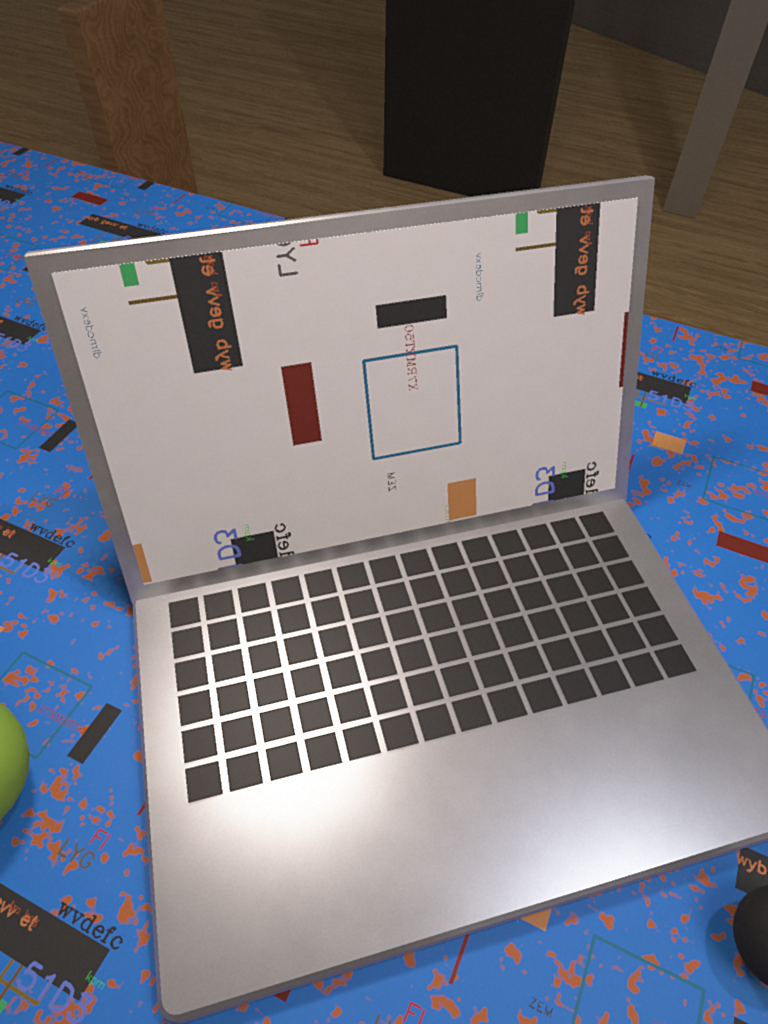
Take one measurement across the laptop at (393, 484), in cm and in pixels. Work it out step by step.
Physical size ≈ 32.3 cm
Edges: (345, 213), (474, 931)
Size in pixels = √((474 − 345)² + (931 − 213)²) = 729 px
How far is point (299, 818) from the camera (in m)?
0.333
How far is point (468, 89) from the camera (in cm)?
181.1
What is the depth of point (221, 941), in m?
0.302
